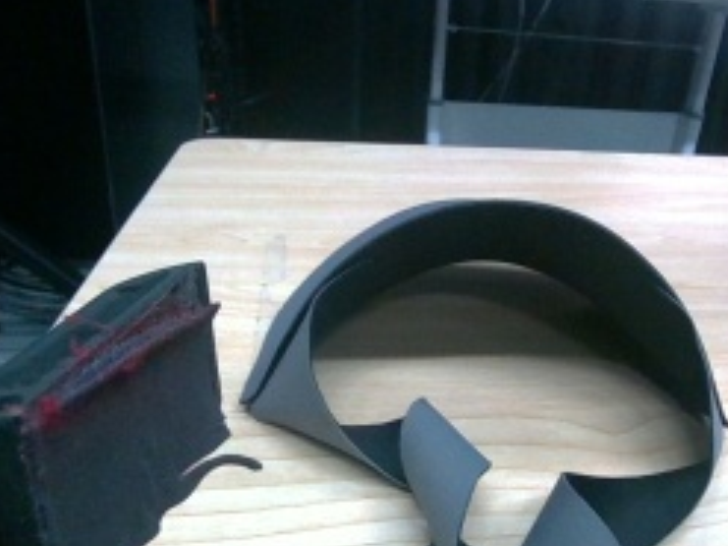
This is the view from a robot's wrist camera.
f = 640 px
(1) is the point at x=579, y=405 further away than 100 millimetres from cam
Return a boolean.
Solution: true
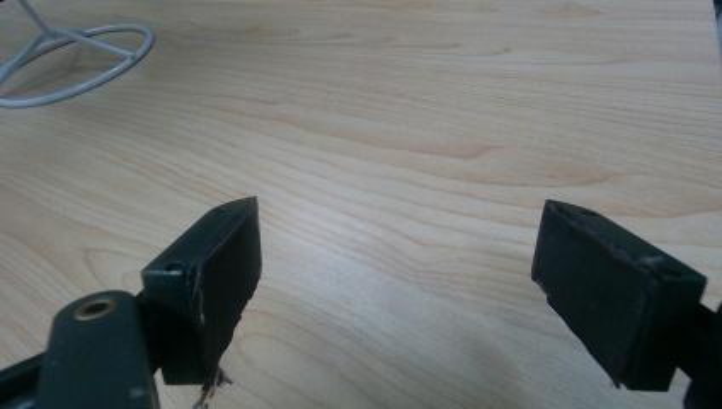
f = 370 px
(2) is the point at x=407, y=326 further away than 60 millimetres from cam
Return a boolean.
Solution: true
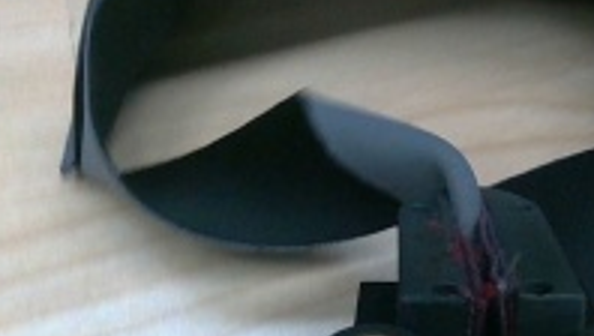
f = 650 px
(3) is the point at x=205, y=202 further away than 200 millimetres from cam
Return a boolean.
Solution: false
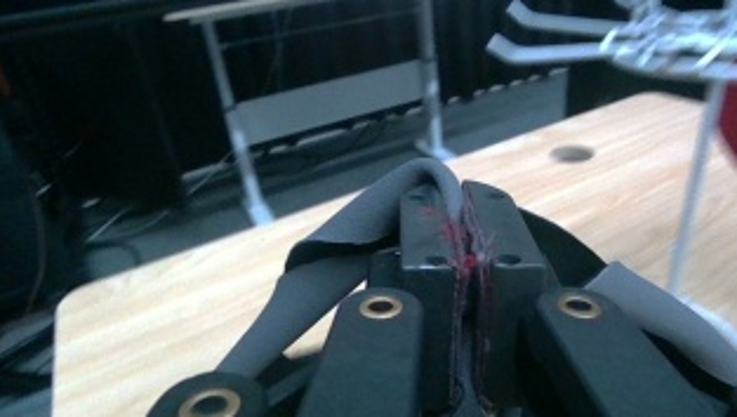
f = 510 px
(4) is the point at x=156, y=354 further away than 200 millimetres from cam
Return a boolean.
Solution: true
